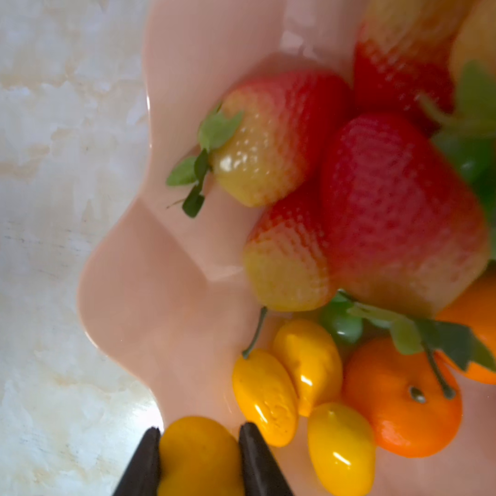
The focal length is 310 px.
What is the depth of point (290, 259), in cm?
11.8
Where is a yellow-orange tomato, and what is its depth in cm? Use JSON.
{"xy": [199, 481], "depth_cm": 7.5}
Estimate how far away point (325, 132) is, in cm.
10.9
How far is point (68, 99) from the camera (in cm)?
18.6
